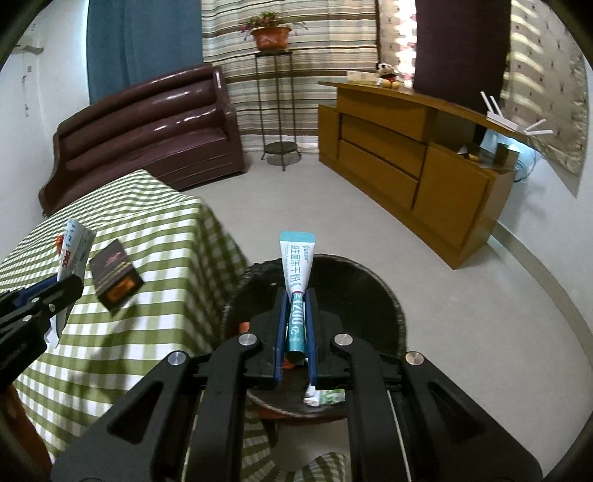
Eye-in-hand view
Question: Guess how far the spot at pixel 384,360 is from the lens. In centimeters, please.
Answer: Depth: 7.0cm.

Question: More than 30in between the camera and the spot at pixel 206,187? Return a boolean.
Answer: true

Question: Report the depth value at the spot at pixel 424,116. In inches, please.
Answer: Around 28.5in.

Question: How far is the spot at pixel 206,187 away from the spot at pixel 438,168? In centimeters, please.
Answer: Just about 153.1cm.

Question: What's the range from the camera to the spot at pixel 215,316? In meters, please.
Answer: Somewhere near 0.267m.

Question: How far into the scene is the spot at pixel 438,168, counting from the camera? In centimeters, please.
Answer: Looks like 79.3cm.

